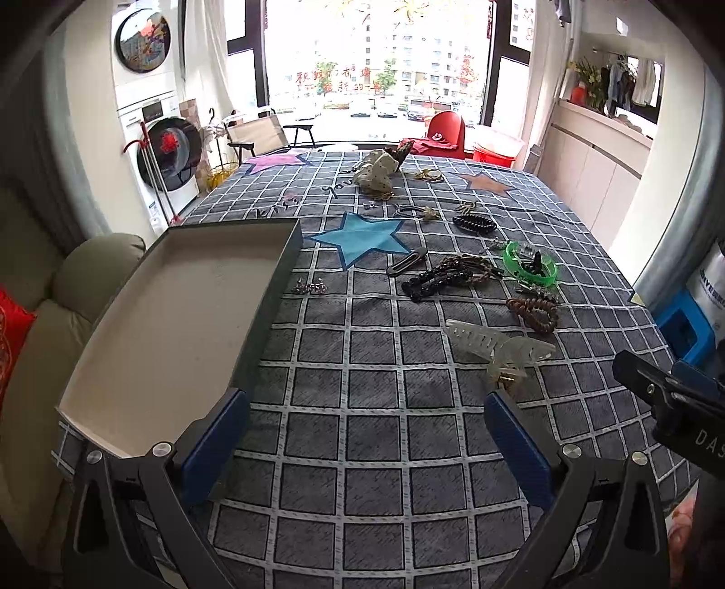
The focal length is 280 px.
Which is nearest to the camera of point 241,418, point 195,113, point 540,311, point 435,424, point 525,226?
point 241,418

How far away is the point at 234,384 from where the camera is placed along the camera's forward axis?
0.561ft

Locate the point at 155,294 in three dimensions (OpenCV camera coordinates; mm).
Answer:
(-252, -19, 267)

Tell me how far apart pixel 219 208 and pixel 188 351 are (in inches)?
11.99

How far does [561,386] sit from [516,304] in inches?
3.57

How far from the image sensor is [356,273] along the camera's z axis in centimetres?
29.3

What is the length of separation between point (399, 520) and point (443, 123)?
6.594 ft

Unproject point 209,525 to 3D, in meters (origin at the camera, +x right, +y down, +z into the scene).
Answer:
(-0.105, 0.145, 0.124)

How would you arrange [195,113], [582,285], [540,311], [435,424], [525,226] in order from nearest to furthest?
1. [435,424]
2. [540,311]
3. [582,285]
4. [525,226]
5. [195,113]

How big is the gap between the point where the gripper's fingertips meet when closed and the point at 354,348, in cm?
10.1

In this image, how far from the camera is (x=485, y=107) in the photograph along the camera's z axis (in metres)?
1.59

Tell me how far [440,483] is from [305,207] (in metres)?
0.39

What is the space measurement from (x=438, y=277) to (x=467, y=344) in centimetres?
8.7

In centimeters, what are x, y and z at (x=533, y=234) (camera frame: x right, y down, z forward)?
(26.1, -11.7, 36.9)

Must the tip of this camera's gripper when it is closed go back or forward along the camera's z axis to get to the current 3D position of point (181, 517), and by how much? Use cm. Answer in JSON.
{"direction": "back", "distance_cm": 9.1}

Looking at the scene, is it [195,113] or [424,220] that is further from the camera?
[195,113]

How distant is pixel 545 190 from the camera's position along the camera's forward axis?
0.53 metres

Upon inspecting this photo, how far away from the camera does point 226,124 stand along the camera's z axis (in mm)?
1327

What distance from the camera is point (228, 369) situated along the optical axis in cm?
21.1

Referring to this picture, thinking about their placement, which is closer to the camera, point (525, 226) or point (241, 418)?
point (241, 418)

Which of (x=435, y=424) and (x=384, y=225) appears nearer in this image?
(x=435, y=424)

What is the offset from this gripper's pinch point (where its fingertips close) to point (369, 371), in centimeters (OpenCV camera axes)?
(0.4, 1.3, 8.6)

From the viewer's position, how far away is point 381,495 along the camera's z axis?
152mm

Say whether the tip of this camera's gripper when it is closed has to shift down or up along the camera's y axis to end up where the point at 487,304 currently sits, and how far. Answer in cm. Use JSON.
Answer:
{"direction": "up", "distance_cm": 4.1}

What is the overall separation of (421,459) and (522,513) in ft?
0.29

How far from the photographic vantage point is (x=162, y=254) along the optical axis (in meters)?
0.30

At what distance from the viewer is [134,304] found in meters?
0.26
